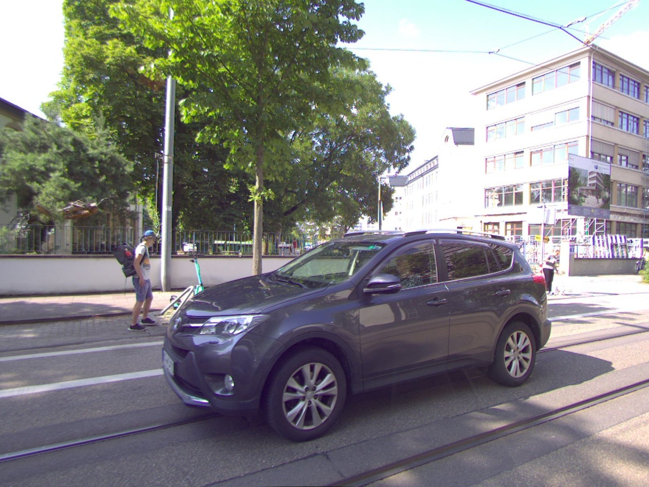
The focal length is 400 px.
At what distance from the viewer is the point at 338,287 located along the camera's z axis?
3.41 meters

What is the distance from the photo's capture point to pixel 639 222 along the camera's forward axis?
50431 mm

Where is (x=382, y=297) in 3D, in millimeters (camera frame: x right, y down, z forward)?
(508, 452, 3511)

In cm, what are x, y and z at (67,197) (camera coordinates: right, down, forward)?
(-870, -148, 1324)

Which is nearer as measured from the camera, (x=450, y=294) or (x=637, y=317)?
(x=450, y=294)

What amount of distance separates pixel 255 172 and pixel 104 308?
168 inches

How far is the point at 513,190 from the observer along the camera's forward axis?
55.0 metres

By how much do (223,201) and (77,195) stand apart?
26.4 ft

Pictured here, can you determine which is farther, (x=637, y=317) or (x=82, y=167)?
(x=82, y=167)

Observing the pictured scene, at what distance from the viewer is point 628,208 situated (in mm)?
46846

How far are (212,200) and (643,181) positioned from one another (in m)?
52.2

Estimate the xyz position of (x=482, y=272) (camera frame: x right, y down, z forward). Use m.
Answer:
(1.69, 0.30, 4.36)

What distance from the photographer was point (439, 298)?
12.7ft

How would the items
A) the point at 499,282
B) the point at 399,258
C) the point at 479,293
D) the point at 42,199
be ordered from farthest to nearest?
the point at 42,199 → the point at 499,282 → the point at 479,293 → the point at 399,258

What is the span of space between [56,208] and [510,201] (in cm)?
4727

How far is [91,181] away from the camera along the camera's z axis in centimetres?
1530

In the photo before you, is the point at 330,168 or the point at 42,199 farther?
the point at 330,168

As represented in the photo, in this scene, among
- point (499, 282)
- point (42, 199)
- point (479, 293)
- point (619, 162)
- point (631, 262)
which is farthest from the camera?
point (619, 162)

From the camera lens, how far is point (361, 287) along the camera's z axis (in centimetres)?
351

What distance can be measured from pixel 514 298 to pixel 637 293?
12.9m

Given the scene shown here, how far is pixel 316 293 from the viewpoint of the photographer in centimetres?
317

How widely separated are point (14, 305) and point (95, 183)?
27.3 feet

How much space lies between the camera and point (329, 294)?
325 centimetres
